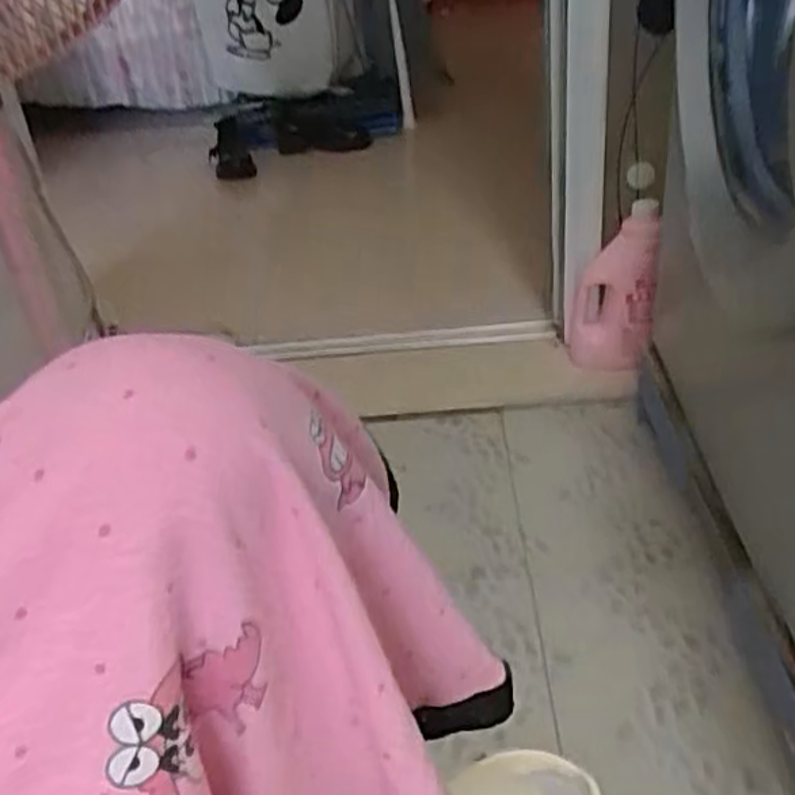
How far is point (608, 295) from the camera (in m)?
1.183
